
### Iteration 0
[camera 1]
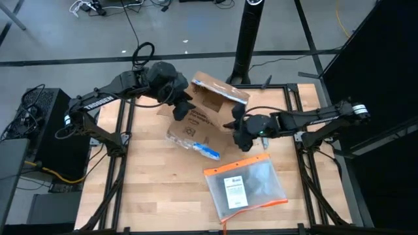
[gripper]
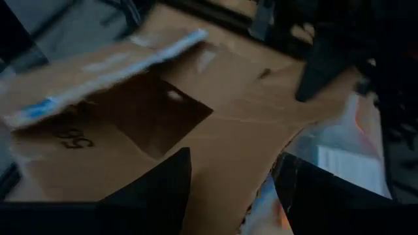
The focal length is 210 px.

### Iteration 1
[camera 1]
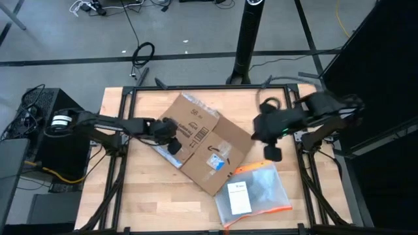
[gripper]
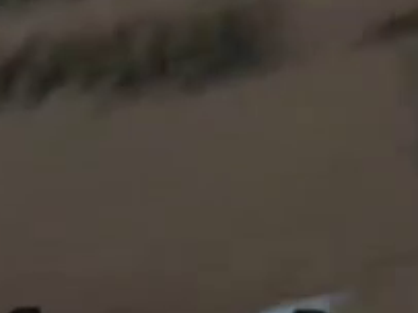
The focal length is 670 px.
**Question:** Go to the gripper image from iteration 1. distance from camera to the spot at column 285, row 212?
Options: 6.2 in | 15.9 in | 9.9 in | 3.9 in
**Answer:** 6.2 in

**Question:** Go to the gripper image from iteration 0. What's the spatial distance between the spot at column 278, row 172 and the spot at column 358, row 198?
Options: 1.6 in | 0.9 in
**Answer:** 1.6 in

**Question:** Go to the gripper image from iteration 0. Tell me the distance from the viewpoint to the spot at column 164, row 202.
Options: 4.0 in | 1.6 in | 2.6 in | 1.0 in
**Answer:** 2.6 in

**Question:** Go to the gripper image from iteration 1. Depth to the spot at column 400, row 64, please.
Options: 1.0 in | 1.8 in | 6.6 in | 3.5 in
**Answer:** 6.6 in

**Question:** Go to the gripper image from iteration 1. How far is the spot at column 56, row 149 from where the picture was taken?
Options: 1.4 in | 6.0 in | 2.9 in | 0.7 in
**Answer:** 6.0 in

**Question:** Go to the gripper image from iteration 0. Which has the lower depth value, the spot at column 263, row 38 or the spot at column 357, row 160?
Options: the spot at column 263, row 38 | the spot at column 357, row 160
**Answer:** the spot at column 357, row 160

